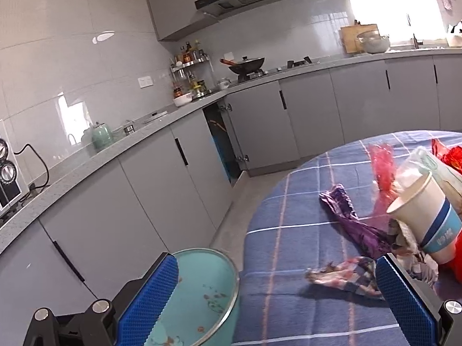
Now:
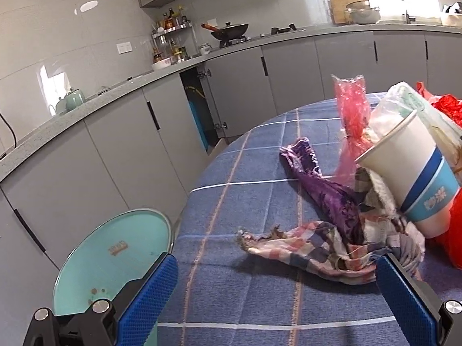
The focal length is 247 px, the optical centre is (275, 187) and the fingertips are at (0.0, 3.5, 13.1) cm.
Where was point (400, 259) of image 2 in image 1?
[420, 281]
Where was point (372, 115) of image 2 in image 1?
[398, 172]
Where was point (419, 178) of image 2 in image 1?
[433, 223]
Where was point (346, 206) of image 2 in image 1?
[381, 244]
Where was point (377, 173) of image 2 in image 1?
[404, 222]
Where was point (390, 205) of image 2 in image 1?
[414, 244]
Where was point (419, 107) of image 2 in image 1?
[433, 166]
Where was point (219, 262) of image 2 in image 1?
[287, 291]
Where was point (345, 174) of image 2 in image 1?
[377, 217]
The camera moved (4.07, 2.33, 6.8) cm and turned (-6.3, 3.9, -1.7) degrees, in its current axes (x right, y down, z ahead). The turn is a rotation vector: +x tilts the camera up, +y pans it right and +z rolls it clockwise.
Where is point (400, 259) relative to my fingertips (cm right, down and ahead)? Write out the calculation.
Same point in image 1: (420, 281)
Lens distortion: too large to triangulate
Depth ≈ 14.1 cm
Right of the camera ≈ 8.1 cm
Down from the camera ≈ 4.7 cm
Offset = (right, down, depth) - fingertips = (8.1, 4.7, 14.1) - (0.0, 3.5, 13.1) = (8.1, 1.2, 1.0) cm
Between the fingers? no
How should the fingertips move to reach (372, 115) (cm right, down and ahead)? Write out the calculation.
Same point in image 1: (398, 172)
Lens distortion: too large to triangulate
Depth ≈ 21.6 cm
Right of the camera ≈ 9.3 cm
Down from the camera ≈ -6.9 cm
Offset = (right, down, depth) - fingertips = (9.3, -6.9, 21.6) - (0.0, 3.5, 13.1) = (9.3, -10.4, 8.5) cm
Between the fingers? no
